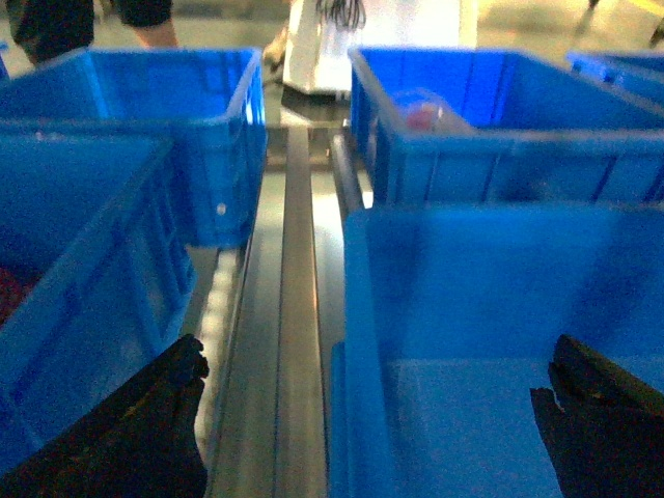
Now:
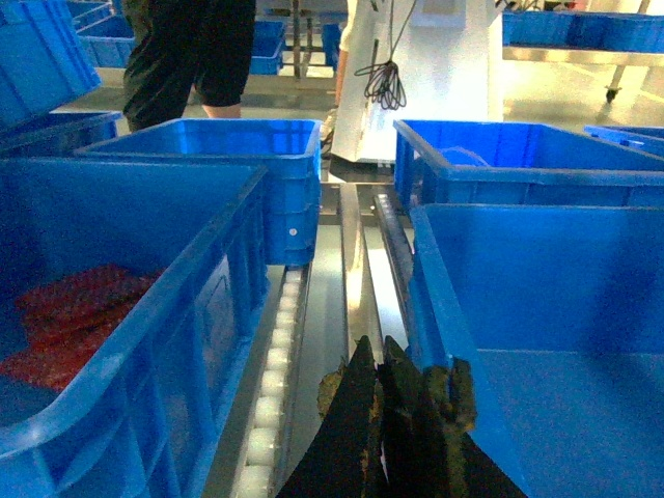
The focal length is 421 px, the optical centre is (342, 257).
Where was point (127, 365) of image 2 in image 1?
out of view
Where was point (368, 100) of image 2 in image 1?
[322, 16]
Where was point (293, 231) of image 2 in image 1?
[221, 209]
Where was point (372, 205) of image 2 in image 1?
[327, 150]
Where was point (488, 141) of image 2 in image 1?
[456, 77]
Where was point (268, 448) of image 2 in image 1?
out of view
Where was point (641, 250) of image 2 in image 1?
[625, 255]
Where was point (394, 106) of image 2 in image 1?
[352, 24]
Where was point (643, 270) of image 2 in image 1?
[625, 276]
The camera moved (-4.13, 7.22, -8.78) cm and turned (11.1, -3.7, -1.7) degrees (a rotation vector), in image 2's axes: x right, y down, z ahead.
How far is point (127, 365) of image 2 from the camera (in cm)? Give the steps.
Match in image 1: out of view, so can't triangulate
Estimated depth ≈ 18.1 cm
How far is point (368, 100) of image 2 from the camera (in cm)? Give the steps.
Match in image 1: (322, 16)
Lens distortion: small
Corrected for the turn = (322, 16) rotated by (-11.1, 3.7, 1.7) degrees = (355, 115)
Shift in y = 115 - 100 = 15 px
Pixels from centre = 115 - 257 = -142 px
Depth = (focal length × move down - pixels from centre × move ahead) / shift = (421 × 7.22 - (-142) × (-8.78)) / 15 = (3039.62 - 1246.76) / 15 = 1792.86 / 15 = 119.5 cm
